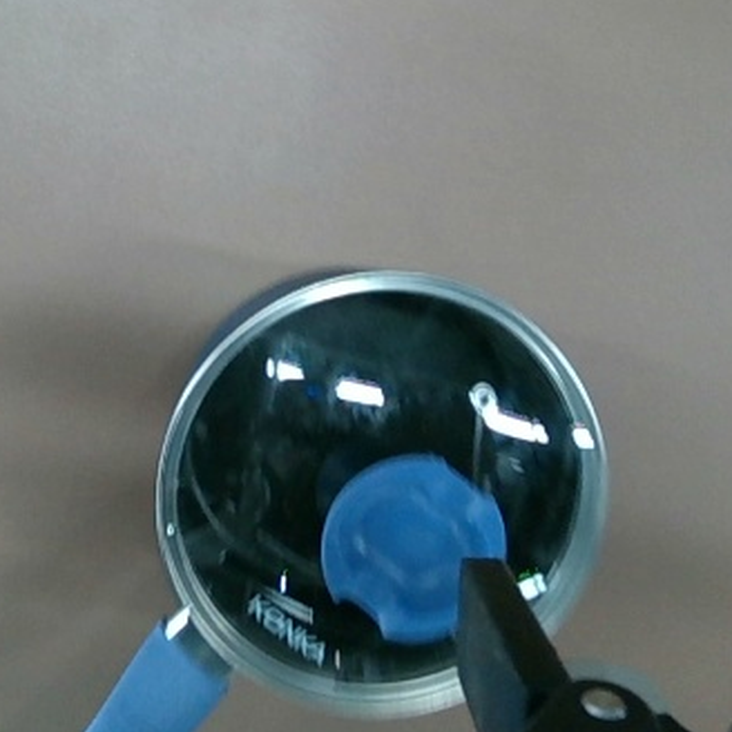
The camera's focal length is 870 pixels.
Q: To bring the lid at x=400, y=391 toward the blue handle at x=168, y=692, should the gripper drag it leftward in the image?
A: Yes
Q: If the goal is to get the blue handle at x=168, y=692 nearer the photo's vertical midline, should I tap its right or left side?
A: Left
